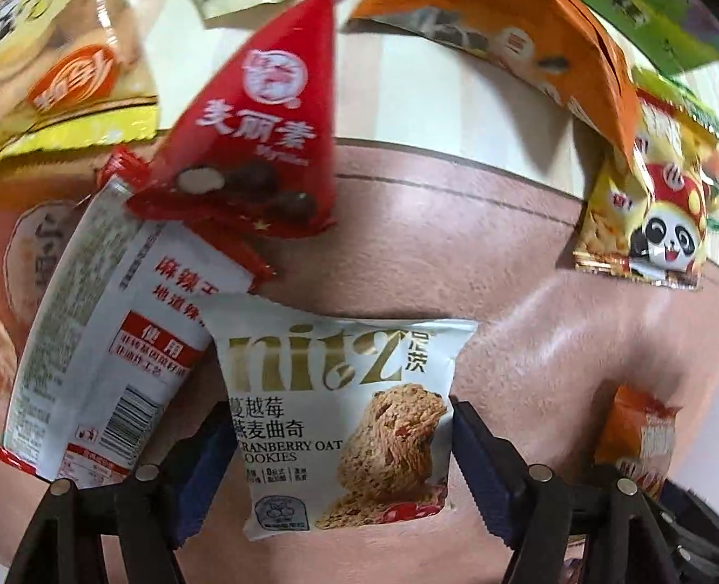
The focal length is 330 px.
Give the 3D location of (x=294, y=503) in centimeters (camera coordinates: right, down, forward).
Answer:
(-2.0, 6.7, 9.0)

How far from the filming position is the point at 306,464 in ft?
0.30

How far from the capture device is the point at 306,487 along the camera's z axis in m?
0.09

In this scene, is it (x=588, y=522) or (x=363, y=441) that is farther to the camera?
(x=363, y=441)

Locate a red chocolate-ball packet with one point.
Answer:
[259, 127]

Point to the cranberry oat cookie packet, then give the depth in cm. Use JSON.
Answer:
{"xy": [345, 419], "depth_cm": 9.2}

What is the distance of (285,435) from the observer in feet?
0.29

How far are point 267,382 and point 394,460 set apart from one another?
0.05 m

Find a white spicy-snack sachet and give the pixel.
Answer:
(118,338)

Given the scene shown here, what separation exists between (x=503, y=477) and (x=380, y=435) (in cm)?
4.0

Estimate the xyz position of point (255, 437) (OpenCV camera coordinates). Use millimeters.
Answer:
(-30, 42, 86)

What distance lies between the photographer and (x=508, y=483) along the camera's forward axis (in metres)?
0.07

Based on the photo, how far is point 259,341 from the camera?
8.8cm

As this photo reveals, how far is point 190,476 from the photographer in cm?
6.4

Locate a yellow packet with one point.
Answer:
[53, 68]

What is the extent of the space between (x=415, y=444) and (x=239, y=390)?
5.7 centimetres

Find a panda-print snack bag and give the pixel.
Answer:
[653, 219]

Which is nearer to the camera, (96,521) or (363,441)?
(96,521)

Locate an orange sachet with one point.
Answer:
(512, 41)

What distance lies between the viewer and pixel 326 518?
92 mm

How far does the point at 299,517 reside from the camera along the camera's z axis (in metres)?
0.09

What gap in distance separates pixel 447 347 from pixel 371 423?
34mm
